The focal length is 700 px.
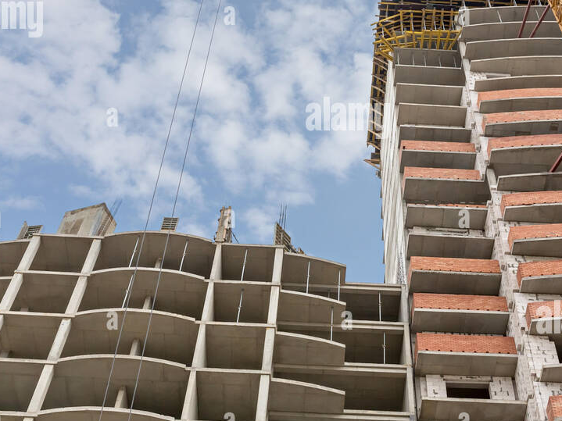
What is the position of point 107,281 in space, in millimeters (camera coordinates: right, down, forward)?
(-8584, 3487, 36238)

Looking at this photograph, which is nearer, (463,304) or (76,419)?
(76,419)

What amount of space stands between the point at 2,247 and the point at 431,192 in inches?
963

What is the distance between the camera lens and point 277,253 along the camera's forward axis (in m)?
38.4

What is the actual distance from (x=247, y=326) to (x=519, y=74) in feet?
96.5

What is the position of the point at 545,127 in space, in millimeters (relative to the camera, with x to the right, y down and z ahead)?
(16834, -5228, 42670)

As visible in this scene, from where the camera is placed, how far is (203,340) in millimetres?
33426

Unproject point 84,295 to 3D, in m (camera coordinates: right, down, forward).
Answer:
(-9.76, 4.19, 36.44)

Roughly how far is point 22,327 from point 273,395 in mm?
12544

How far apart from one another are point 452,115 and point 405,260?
13.2 metres

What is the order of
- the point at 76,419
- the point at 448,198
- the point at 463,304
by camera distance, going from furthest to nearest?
the point at 448,198, the point at 463,304, the point at 76,419

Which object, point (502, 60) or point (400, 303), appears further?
point (502, 60)

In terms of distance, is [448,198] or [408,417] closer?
[408,417]

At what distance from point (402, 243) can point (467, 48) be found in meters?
18.3

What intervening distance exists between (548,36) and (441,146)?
1640 cm

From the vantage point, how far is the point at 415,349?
35152mm

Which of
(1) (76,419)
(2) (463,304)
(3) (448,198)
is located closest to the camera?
(1) (76,419)

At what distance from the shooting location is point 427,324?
35.5 meters

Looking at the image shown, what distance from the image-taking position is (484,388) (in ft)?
110

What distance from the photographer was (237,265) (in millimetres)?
38957

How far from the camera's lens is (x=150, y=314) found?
33308mm

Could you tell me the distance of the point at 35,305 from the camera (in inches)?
1473

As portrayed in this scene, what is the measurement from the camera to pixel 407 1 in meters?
62.8
